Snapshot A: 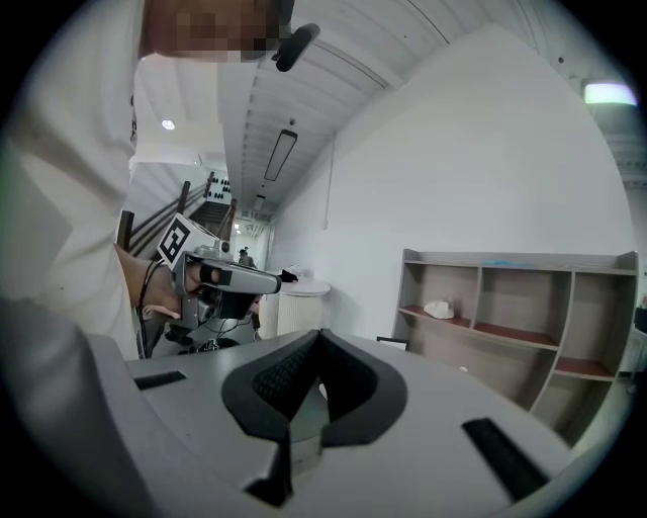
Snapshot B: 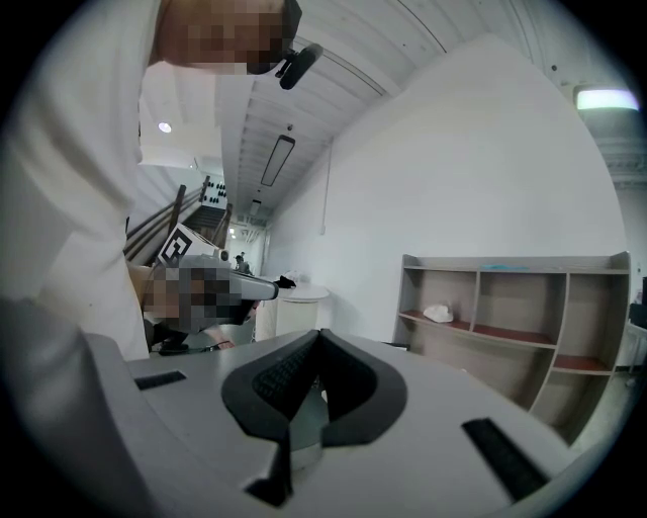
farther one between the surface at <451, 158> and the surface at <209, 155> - the surface at <209, 155>
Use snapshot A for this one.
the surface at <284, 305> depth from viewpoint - 1.01 m
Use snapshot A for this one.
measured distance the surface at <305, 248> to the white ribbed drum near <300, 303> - 1.09 m
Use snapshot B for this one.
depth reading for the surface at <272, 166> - 1.83 m
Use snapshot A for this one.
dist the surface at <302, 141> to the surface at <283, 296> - 2.08 m
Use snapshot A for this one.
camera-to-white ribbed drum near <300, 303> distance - 1.00 m
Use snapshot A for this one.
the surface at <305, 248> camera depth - 2.01 m
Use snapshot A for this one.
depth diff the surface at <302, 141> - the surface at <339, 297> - 0.62 m
